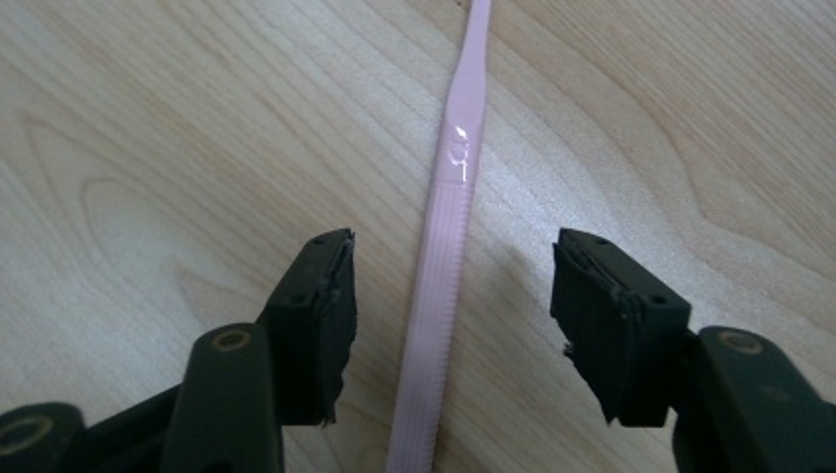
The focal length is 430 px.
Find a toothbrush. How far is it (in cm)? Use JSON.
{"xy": [434, 300], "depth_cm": 13.0}
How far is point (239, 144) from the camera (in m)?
0.134
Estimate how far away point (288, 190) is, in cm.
13.3
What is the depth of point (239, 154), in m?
0.134
